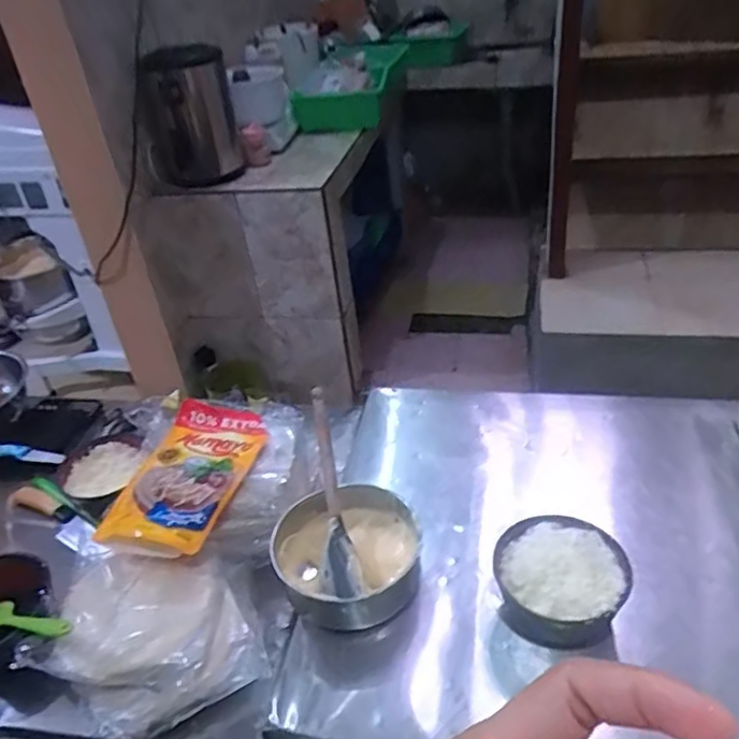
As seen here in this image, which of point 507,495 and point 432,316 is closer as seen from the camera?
point 507,495

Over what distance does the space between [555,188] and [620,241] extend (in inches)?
21.87

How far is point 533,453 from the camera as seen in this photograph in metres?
0.936

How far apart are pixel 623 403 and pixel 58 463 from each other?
2.922 feet

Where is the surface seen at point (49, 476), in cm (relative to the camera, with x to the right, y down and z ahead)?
(-49.8, 16.6, 102.7)

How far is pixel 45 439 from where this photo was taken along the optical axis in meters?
1.135

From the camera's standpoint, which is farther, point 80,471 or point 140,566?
point 80,471

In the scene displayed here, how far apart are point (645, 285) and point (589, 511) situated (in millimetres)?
1046

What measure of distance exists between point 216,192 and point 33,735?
1.392 metres

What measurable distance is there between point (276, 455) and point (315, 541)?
0.130 metres

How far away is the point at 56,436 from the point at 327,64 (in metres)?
1.861

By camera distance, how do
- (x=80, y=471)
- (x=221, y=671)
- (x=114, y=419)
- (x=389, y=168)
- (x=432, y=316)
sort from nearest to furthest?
(x=221, y=671) → (x=80, y=471) → (x=114, y=419) → (x=432, y=316) → (x=389, y=168)

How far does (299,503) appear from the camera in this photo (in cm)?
83.9

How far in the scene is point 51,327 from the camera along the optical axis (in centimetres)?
207.3

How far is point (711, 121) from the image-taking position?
1.982 meters

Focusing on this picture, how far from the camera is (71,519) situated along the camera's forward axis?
97.4cm

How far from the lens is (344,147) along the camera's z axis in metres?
2.034

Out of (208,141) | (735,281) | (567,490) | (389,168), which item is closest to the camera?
(567,490)

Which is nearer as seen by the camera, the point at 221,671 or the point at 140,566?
the point at 221,671

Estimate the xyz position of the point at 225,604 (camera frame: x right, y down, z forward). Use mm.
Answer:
(-166, 270, 758)

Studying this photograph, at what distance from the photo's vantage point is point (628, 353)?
1667mm

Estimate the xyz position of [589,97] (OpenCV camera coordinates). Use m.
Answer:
(0.644, -0.799, 1.934)

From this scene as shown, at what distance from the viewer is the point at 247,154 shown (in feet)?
6.195
